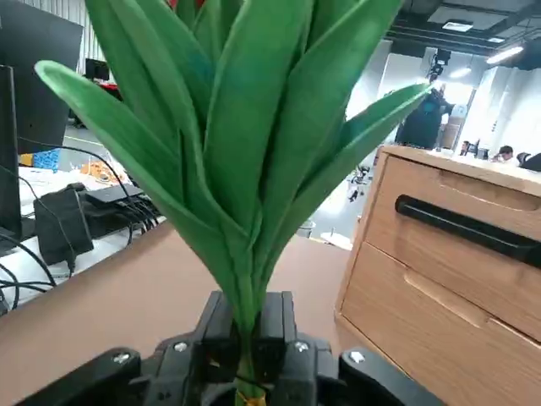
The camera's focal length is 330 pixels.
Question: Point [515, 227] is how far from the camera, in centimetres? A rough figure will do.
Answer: Close to 37 centimetres.

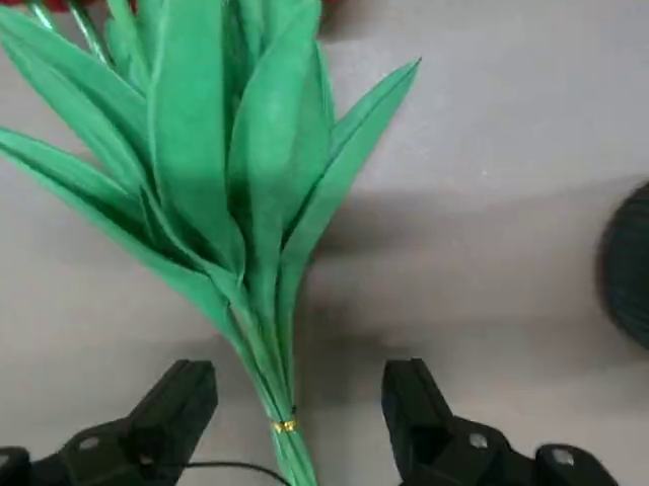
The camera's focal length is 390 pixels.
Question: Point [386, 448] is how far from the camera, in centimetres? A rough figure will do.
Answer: Close to 21 centimetres.

